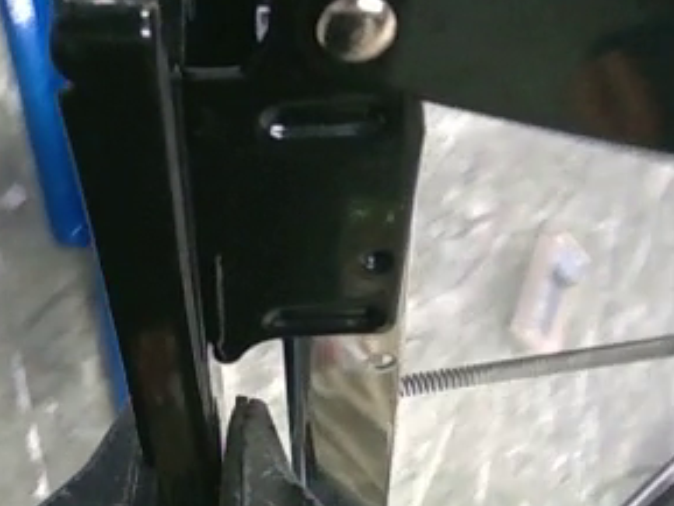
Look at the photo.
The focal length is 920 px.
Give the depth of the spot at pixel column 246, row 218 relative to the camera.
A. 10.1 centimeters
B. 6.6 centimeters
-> A.
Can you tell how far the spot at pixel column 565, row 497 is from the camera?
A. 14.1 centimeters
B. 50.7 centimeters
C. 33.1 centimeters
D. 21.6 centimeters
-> B.
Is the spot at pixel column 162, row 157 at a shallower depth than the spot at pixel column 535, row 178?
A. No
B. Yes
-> B.
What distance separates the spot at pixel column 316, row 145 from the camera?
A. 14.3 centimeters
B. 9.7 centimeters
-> B.
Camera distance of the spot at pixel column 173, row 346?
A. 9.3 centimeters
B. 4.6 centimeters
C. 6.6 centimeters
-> A.
